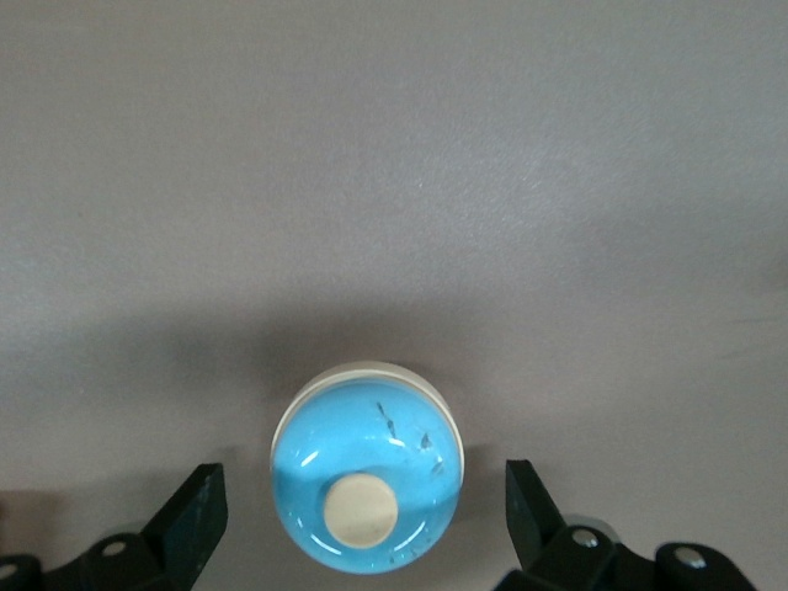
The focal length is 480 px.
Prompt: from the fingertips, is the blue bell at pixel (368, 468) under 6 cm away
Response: Yes

